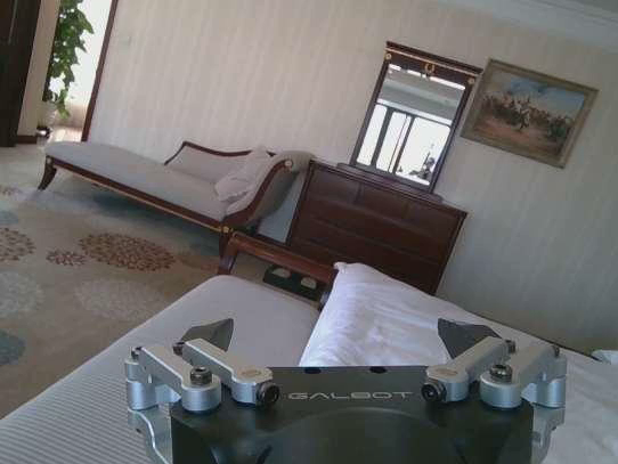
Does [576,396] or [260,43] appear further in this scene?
[260,43]

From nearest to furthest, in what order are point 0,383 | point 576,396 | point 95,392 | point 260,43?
point 95,392
point 576,396
point 0,383
point 260,43

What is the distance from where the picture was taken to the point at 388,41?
3.359 m

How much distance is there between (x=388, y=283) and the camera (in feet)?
5.460

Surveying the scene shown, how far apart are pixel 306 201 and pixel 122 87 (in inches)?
80.31

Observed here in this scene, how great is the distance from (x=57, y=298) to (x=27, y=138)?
3280mm

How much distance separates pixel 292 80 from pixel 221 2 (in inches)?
34.37

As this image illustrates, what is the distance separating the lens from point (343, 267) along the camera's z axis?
1.825m

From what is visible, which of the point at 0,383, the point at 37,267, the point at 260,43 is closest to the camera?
the point at 0,383

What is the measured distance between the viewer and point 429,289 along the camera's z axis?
3.220 m

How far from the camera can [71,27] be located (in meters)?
4.859

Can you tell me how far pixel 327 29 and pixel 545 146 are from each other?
1.905 m

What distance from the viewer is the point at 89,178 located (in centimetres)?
333.5

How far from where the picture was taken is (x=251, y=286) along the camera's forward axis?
1.747m

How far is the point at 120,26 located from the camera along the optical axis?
12.645 ft

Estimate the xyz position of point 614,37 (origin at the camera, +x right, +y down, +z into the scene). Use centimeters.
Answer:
(217.8, -139.3, 314.7)

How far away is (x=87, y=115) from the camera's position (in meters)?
4.045

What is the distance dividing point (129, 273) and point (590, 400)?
2.229m

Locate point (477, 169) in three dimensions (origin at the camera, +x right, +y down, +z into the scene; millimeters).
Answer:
(1311, -490, 3479)

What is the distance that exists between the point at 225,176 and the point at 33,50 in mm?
2370

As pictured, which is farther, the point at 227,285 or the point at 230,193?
the point at 230,193

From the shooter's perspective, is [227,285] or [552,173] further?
[552,173]

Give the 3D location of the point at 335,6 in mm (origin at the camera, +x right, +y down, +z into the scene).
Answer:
(212, -1775, 3489)
